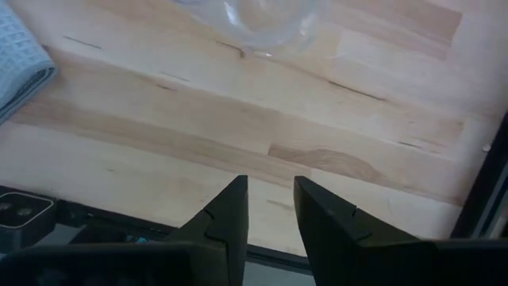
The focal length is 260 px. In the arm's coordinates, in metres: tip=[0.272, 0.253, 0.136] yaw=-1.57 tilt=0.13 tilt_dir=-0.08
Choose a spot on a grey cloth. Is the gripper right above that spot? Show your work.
Grey cloth: pixel (27, 64)
Spot straight below the gripper: (262, 127)
Offset right in the image ≈ -0.191 m
Offset up in the image ≈ 0.057 m
Image right, in the arm's axes = (cos(yaw), sin(yaw)) = (cos(-1.57), sin(-1.57)) = (0.001, -1.000)
Image up, in the arm's axes = (-sin(yaw), cos(yaw)) = (1.000, 0.001)
Move = offset right · image right + offset up · image up = -0.191 · (0.001, -1.000) + 0.057 · (1.000, 0.001) = (0.057, 0.191) m
Goal = tip + move = (0.272, 0.253) + (0.057, 0.191) = (0.329, 0.444) m
Distance to move = √(0.057² + 0.191²) = 0.199 m
Lined up (within 0.02 m)? 0.199 ≥ 0.02, so no
